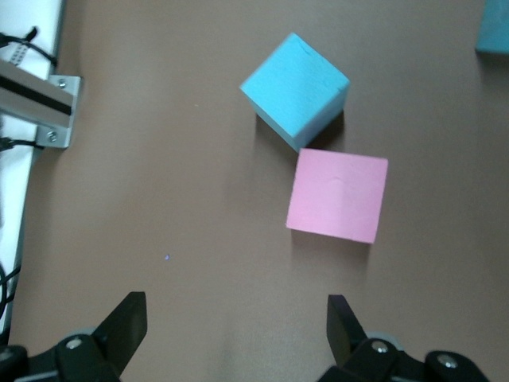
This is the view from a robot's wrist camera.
> For someone standing opposite the camera and facing it, is the sky blue block at (494, 33) to their left or right of the sky-blue block at (296, 91)?
A. left
B. right
A. left
> Pushing the sky blue block at (494, 33) in a straight line until it touches the pink block at (338, 186): which way does the sky blue block at (494, 33) travel in the camera's view, left or right?
A. left
B. right
A. left
> Which side of centre, left or right, is the only one the pink block at (338, 186) is present in?
A. right
B. left
A. right
